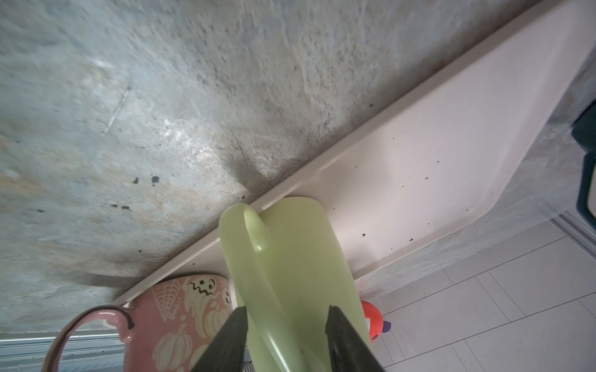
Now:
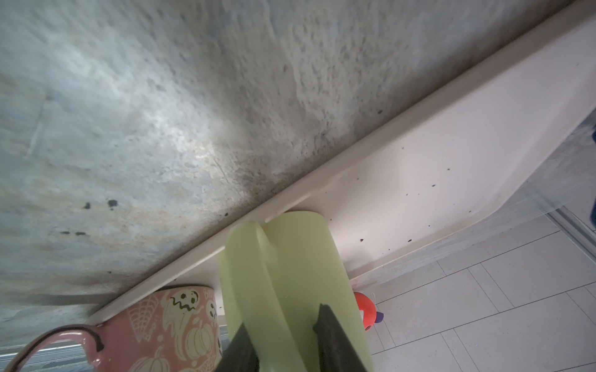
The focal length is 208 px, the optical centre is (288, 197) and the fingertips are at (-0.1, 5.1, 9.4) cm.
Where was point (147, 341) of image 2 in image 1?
[172, 320]
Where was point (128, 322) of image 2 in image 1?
[154, 303]
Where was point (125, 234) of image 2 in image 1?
[160, 211]
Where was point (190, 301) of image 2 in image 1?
[208, 287]
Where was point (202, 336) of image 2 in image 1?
[220, 318]
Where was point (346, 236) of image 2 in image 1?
[348, 229]
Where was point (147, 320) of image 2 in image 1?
[171, 302]
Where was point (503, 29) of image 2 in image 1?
[464, 38]
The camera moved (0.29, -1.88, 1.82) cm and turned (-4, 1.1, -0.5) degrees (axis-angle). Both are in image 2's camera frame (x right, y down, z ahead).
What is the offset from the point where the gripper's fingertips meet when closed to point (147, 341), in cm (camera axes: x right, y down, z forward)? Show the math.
Same point in image 1: (172, 320)
Lens distortion: small
With the camera's turn undone = (172, 320) rotated by (4, -1.1, 0.5) degrees = (170, 301)
Shift in y = 301 - 341 = -40 px
Pixels from centre = 301 - 197 = 104 px
Depth = (focal length × move down - pixels from centre × move ahead) / shift = (208 × (-1.88) - 104 × 1.82) / (-40) = (-391.04 - 189.28) / (-40) = -580.32 / (-40) = 14.5 cm
Right of the camera ≈ -9.8 cm
Down from the camera ≈ 9.4 cm
From the fingertips = (right, down, depth) - fingertips = (-9.8, 9.4, 14.5) - (-0.1, 5.1, 9.4) = (-9.7, 4.3, 5.1) cm
Between the fingers? no
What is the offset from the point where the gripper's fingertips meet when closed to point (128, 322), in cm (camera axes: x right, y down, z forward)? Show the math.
Same point in image 1: (154, 303)
Lens distortion: small
With the camera's turn undone = (154, 303) rotated by (4, -1.1, 0.5) degrees = (152, 285)
Shift in y = 285 - 322 = -37 px
Pixels from centre = 285 - 197 = 88 px
Depth = (focal length × move down - pixels from centre × move ahead) / shift = (208 × (-1.88) - 88 × 1.82) / (-37) = (-391.04 - 160.16) / (-37) = -551.2 / (-37) = 14.9 cm
Right of the camera ≈ -11.5 cm
Down from the camera ≈ 8.3 cm
From the fingertips = (right, down, depth) - fingertips = (-11.5, 8.3, 14.9) - (-0.1, 5.1, 9.4) = (-11.4, 3.2, 5.5) cm
Between the fingers? no
